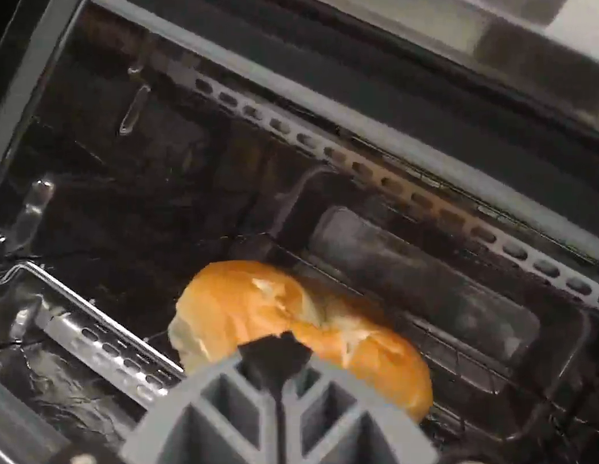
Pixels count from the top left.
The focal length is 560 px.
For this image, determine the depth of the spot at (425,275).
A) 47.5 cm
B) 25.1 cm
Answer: A
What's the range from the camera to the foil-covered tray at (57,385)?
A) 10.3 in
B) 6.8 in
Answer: A
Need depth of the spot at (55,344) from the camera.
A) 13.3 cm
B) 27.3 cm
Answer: B
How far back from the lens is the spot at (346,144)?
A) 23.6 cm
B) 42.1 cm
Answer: A
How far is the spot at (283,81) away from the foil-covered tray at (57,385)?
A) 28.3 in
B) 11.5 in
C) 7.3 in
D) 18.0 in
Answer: C
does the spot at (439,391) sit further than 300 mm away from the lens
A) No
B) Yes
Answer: B
